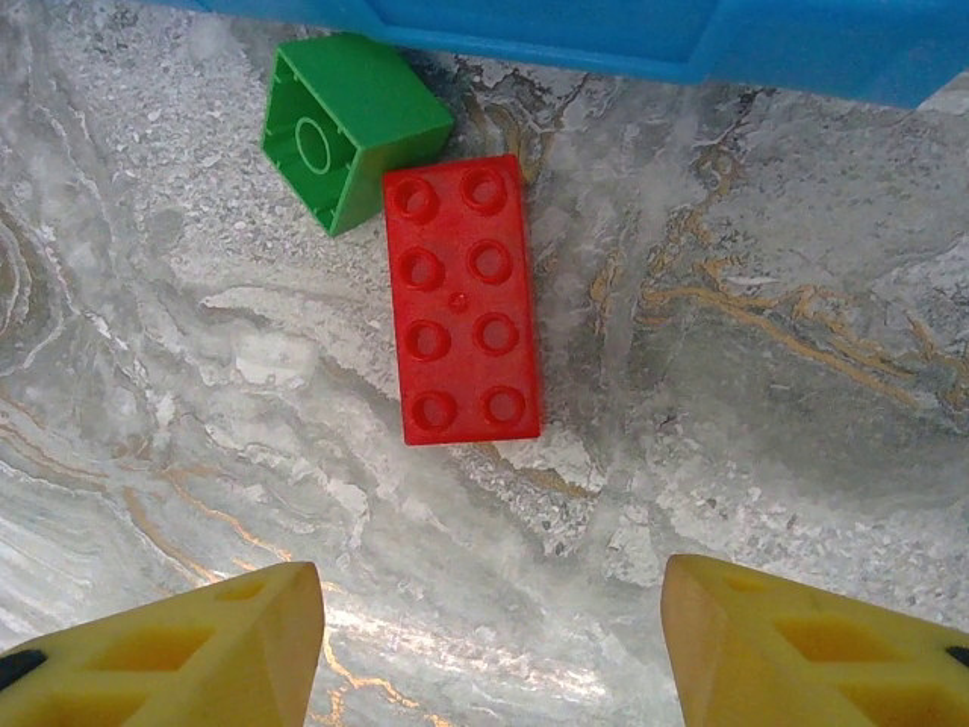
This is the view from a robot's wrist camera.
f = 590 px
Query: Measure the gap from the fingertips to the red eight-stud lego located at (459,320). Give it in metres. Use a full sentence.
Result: The distance separating the red eight-stud lego located at (459,320) from the fingertips is 0.061 m.
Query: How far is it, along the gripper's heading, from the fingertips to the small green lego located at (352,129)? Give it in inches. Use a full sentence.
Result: The forward offset of the small green lego located at (352,129) from the gripper's fingertips along the approach axis is 2.6 in.
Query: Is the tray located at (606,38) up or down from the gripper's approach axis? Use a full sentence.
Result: To aim directly at the tray located at (606,38), the end effector must shift, in its own frame, up.
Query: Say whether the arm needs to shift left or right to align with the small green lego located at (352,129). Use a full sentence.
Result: With the gripper as reference, the small green lego located at (352,129) sits to the left.
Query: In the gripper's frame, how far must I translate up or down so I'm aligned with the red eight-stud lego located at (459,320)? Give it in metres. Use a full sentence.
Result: The TCP, moving up or down in the gripper frame to center on the red eight-stud lego located at (459,320), needs to go 0.024 m up.
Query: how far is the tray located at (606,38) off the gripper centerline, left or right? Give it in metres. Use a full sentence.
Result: With respect to the gripper tips, the lateral displacement of the tray located at (606,38) is 0.022 m to the right.
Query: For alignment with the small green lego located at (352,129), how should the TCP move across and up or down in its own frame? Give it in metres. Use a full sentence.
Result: The sideways and vertical offset from the gripper's axis to the small green lego located at (352,129) is 0.029 m to the left and 0.064 m up.
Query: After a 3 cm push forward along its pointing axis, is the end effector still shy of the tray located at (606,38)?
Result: yes
